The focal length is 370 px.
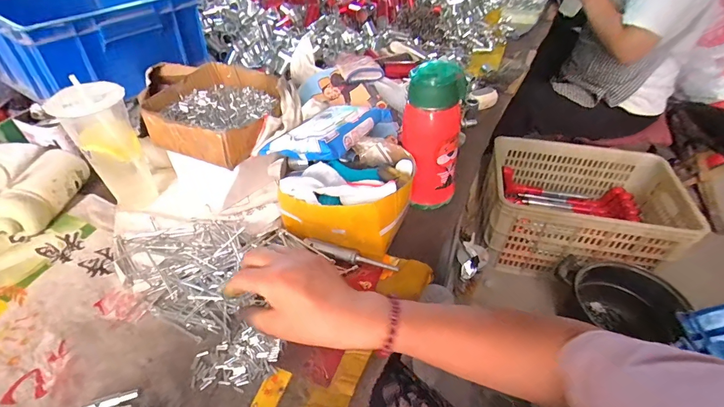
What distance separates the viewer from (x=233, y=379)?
1.251 ft

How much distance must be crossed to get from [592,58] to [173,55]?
49.19 inches

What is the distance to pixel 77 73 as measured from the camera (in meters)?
0.58

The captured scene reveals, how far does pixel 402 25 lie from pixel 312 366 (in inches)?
31.93

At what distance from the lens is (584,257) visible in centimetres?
109.2

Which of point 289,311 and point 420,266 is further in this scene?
point 420,266

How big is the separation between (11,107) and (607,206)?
1621 millimetres

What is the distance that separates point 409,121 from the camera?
1.639 feet

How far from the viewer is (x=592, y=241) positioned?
105.0cm

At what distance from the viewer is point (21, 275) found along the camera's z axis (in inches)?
19.27

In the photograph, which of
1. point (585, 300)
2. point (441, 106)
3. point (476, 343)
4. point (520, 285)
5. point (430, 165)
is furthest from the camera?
point (520, 285)

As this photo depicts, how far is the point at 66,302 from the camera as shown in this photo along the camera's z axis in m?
0.46

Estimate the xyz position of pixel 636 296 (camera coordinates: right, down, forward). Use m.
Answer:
(0.763, 0.257, 1.018)

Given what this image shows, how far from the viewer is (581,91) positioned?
1.19m

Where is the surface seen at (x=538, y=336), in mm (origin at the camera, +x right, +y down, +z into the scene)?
(165, 124, 344)

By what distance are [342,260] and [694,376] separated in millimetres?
349

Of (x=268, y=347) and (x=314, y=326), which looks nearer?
(x=314, y=326)

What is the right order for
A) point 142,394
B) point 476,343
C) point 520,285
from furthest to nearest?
point 520,285
point 142,394
point 476,343

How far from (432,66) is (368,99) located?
20.9 centimetres

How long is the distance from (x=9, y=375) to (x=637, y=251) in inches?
51.32

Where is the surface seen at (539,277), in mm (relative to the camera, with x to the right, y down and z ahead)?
(561, 235, 1159)

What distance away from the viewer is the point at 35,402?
373 mm

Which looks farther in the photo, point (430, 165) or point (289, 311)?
point (430, 165)
